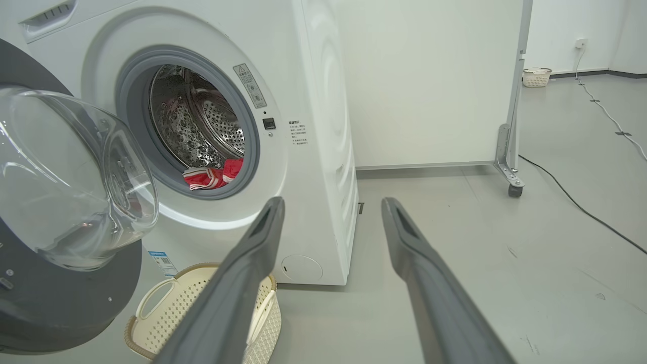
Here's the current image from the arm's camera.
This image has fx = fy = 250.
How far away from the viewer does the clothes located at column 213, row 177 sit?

Approximately 0.580 metres.

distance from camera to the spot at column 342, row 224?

Approximately 0.604 metres.

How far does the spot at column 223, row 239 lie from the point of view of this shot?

Approximately 0.615 metres.

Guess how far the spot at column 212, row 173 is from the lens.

Approximately 0.582 metres.

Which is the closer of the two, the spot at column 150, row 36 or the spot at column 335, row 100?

The spot at column 150, row 36.

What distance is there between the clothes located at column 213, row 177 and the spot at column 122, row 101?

Approximately 0.220 metres.

